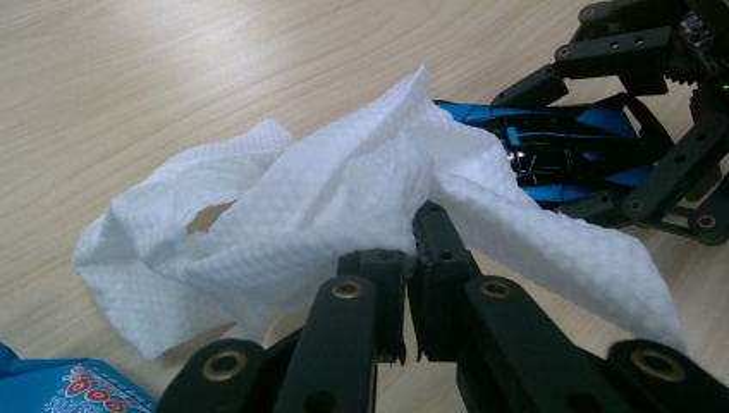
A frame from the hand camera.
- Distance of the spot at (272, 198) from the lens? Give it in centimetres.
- 11.0cm
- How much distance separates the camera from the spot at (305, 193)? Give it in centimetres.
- 10.7cm
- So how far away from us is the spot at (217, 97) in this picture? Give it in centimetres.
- 22.5cm
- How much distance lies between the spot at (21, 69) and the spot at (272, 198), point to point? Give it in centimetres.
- 22.5cm
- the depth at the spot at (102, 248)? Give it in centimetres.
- 15.4cm
